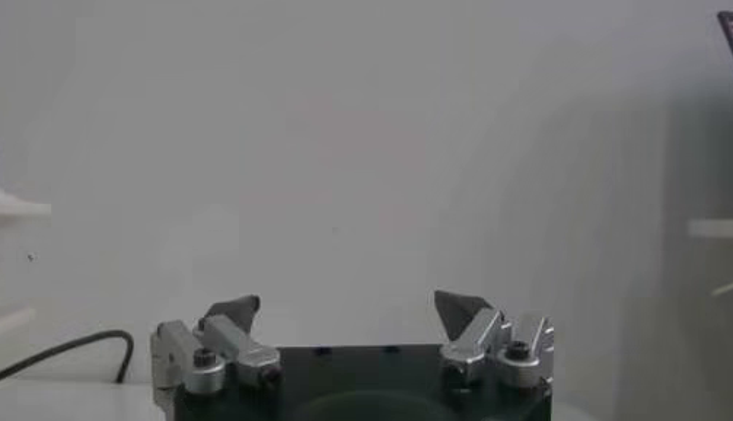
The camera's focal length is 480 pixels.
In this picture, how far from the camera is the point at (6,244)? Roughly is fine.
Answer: 485 millimeters
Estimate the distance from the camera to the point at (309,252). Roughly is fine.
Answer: 541 millimeters
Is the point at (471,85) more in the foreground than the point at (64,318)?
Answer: no
